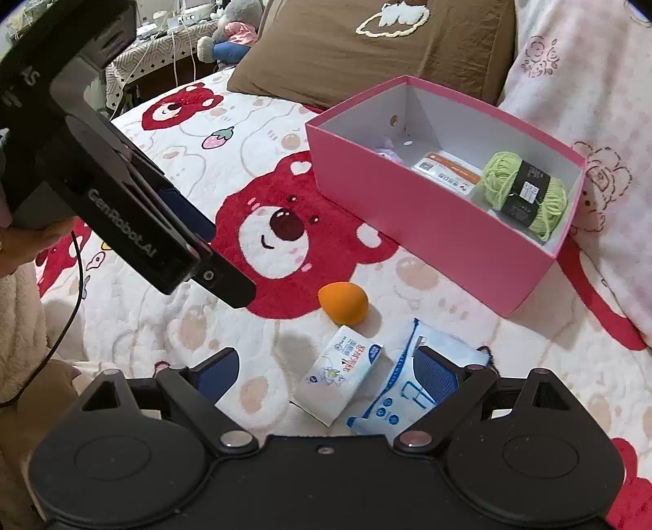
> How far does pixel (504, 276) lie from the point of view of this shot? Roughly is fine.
approximately 23 centimeters
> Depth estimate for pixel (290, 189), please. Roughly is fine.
approximately 39 centimeters
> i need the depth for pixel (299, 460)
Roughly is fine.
approximately 5 centimeters
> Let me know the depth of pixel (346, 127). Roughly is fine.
approximately 34 centimeters
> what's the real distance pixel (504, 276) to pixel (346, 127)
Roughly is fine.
approximately 25 centimeters
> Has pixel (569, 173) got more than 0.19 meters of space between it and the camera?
yep
